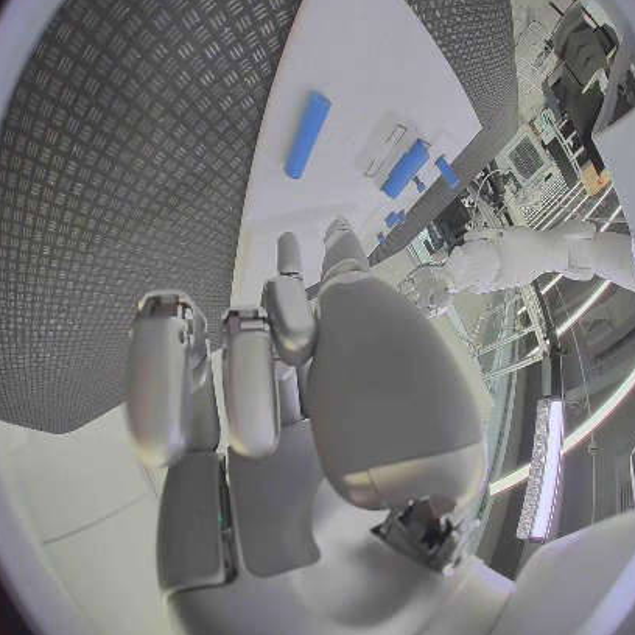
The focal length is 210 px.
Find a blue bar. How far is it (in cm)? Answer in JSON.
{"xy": [307, 134], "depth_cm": 11.3}
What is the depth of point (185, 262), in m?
0.162
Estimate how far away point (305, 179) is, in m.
0.176
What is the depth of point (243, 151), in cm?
12.2
